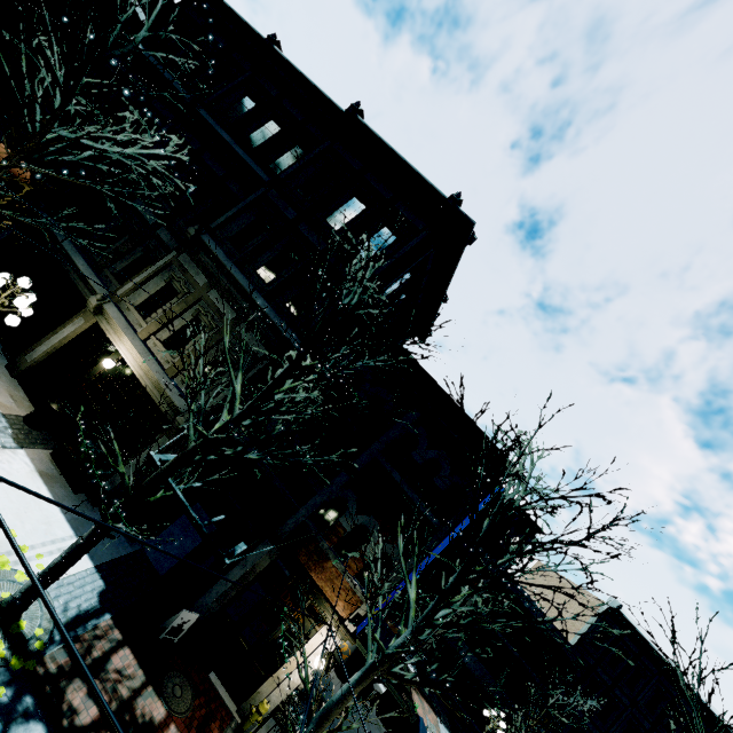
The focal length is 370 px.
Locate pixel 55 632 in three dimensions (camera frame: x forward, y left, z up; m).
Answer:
(7.18, 6.09, -5.22)

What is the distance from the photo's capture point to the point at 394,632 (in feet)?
32.2

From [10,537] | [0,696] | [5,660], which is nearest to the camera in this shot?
[10,537]

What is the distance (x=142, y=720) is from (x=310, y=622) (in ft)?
13.1

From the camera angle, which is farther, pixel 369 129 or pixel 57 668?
pixel 369 129

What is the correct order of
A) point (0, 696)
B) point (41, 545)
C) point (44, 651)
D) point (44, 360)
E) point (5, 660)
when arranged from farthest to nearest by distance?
point (44, 360), point (41, 545), point (44, 651), point (5, 660), point (0, 696)

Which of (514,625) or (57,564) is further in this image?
(57,564)

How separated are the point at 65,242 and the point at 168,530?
10.6m

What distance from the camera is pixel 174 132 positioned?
45.7ft

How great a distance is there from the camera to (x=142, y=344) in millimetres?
11422

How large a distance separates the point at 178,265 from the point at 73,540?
8335 millimetres

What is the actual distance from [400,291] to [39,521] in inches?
487

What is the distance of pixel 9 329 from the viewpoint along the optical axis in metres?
12.2

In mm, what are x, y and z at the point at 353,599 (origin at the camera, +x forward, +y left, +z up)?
(10039, 361, -6384)

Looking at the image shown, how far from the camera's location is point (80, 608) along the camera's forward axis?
7965mm

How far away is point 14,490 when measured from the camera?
8.65 m

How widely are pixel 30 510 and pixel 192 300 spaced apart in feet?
22.3

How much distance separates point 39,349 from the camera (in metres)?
11.6

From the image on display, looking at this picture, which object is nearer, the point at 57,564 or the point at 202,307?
the point at 57,564

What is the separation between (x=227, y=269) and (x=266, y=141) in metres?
5.83

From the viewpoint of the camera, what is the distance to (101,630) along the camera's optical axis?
804 cm

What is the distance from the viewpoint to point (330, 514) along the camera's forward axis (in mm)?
10750

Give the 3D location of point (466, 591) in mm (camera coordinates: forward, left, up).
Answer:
(8148, -2228, -5004)
